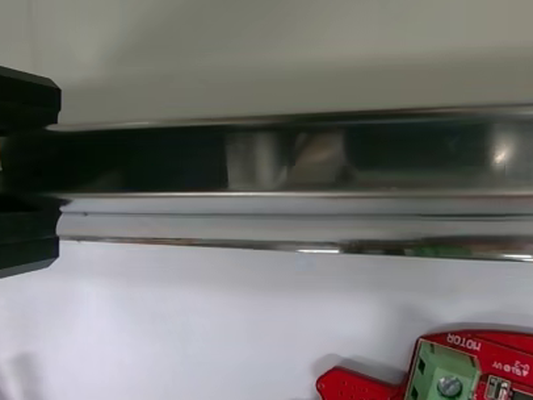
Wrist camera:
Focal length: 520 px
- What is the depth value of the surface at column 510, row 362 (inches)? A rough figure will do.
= 4
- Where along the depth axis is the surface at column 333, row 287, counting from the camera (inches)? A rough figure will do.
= 4
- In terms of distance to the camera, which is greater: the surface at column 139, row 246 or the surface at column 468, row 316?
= surface at column 139, row 246
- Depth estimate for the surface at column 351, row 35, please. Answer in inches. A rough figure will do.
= 4
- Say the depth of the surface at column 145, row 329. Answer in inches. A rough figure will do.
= 5
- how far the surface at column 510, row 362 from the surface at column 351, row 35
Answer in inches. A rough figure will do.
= 3
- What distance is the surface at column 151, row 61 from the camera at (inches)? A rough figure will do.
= 4
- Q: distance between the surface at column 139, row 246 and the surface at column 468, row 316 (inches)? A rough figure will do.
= 3
